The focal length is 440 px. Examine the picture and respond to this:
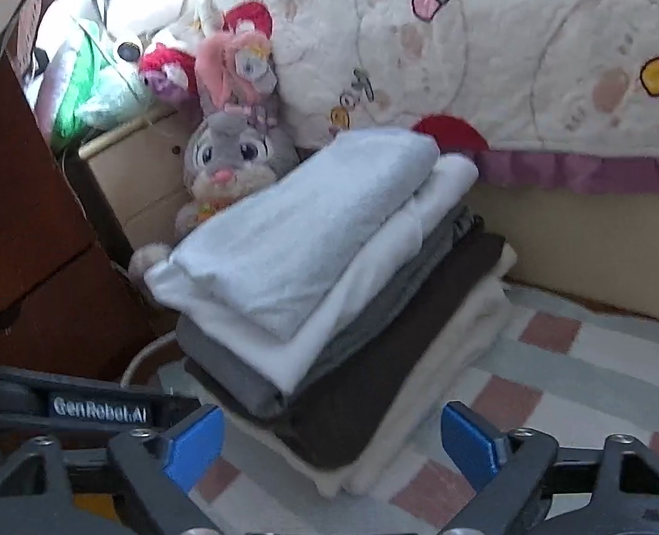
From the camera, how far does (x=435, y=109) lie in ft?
1.869

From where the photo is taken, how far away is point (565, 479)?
0.076 m

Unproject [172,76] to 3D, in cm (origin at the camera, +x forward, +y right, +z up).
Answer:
(76.9, -30.2, 37.6)

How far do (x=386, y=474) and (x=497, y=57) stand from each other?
1.613 ft

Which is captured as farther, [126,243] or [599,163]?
[126,243]

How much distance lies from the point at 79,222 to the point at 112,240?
0.315m

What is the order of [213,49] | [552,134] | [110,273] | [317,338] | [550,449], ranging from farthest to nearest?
[213,49]
[110,273]
[552,134]
[317,338]
[550,449]

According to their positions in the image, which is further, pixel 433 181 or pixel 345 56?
pixel 345 56

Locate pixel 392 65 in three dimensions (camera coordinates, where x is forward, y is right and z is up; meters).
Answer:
(0.584, 0.089, 0.290)

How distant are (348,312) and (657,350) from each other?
1.276 ft

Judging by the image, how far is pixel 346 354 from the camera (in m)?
0.386

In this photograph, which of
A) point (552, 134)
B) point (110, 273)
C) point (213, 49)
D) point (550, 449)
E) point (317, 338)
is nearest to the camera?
point (550, 449)

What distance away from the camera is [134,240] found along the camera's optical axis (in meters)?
0.821

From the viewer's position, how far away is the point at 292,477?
17.99 inches

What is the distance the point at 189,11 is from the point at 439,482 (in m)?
1.095

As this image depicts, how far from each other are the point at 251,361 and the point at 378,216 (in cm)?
17.5

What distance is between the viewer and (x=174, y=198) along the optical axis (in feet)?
2.828

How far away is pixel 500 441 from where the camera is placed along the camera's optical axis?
0.087 meters

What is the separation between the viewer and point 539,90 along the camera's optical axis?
1.442ft

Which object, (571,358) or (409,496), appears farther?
(571,358)

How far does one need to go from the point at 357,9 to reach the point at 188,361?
557mm

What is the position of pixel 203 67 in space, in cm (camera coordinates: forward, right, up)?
(76.5, -23.8, 38.7)

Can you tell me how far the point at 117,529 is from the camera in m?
0.051
